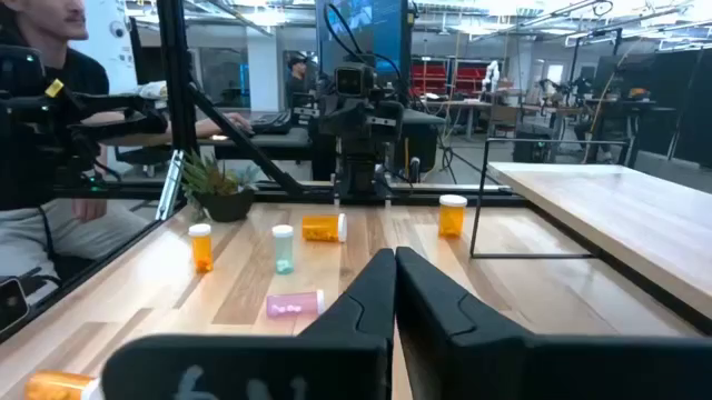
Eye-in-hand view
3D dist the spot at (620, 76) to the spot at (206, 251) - 4.90 metres
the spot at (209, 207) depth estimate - 0.66 metres
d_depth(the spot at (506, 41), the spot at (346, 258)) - 3.50 metres
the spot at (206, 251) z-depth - 0.51 metres
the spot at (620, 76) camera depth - 3.99 metres
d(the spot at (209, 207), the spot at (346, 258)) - 0.28 metres
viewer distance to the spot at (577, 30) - 4.00 metres
